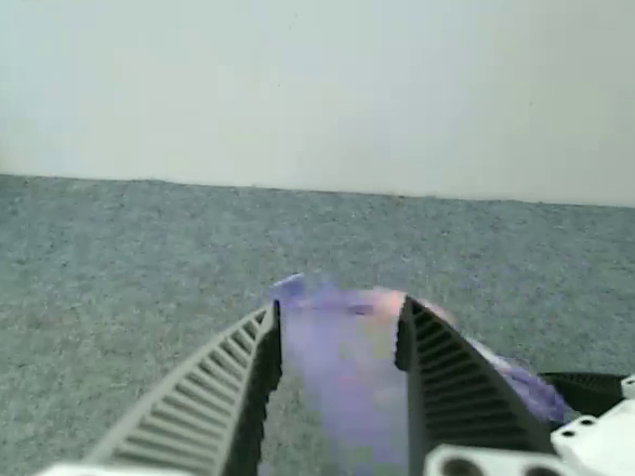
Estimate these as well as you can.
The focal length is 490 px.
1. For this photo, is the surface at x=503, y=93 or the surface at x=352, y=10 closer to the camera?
The surface at x=352, y=10.
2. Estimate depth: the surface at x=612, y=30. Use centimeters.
47.9 cm.
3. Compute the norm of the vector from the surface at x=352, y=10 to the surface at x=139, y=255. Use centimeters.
29.9 cm.
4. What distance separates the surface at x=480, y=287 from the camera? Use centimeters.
48.9 cm.
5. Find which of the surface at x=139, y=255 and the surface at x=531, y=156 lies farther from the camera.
The surface at x=531, y=156.
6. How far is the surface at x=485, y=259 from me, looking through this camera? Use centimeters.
52.1 cm.
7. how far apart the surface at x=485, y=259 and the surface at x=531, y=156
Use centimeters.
14.4 cm.
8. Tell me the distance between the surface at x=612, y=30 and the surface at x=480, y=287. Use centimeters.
28.3 cm.
